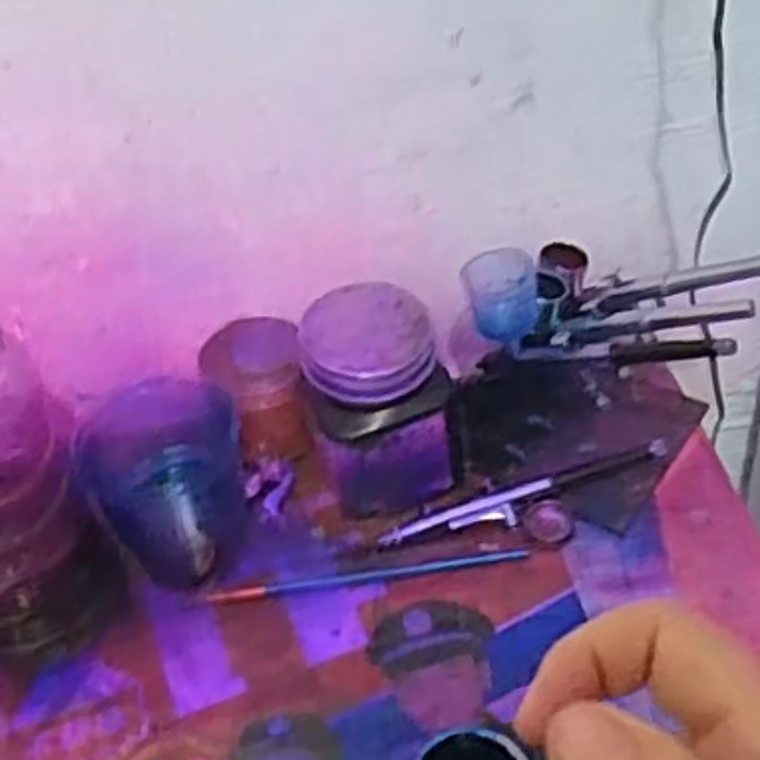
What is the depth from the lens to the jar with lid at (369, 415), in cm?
56.1
